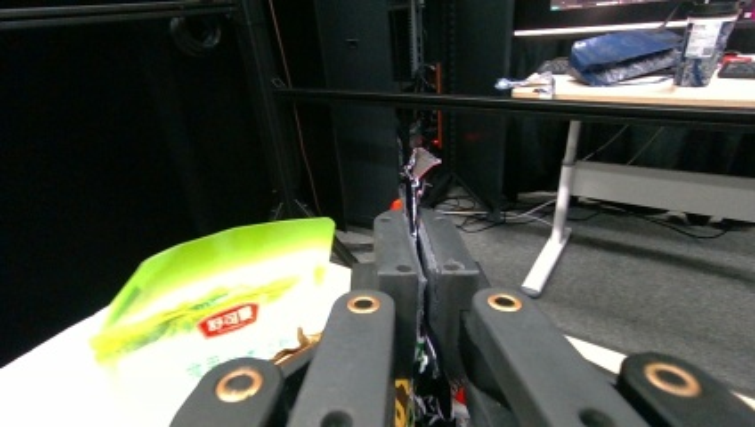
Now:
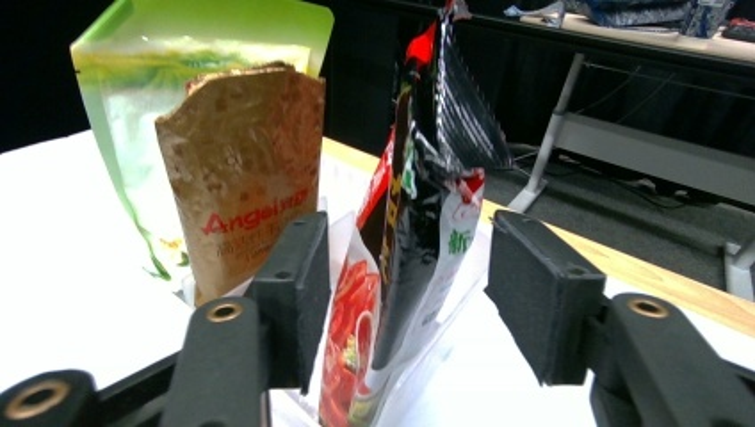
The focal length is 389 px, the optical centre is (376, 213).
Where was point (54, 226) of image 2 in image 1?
out of view
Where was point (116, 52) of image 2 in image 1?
[129, 324]
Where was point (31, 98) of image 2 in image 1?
[63, 243]
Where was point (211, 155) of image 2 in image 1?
out of view
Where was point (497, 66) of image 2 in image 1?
[498, 129]
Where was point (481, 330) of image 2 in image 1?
out of view
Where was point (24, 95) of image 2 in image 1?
[57, 242]
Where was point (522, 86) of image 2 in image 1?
[526, 138]
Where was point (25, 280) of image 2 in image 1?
out of view
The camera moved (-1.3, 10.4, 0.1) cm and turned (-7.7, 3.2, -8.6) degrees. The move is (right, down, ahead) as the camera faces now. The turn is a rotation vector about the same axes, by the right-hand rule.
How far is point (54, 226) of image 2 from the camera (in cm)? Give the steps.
In image 1: out of view, so can't triangulate
Depth by eye ≈ 34.6 cm
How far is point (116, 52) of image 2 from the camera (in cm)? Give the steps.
In image 1: (129, 324)
Lens distortion: small
Corrected for the turn = (129, 324) rotated by (7.7, -3.2, 8.6) degrees = (93, 233)
Disparity in y = 233 − 52 = 181 px
Pixels from centre = 233 − 213 = 20 px
Depth = (focal length × move down − pixels from centre × move ahead) / disparity = (389 × 10.4 − 20 × 0.1) / 181 = (4045.6 − 2) / 181 = 4043.6 / 181 = 22.3 cm
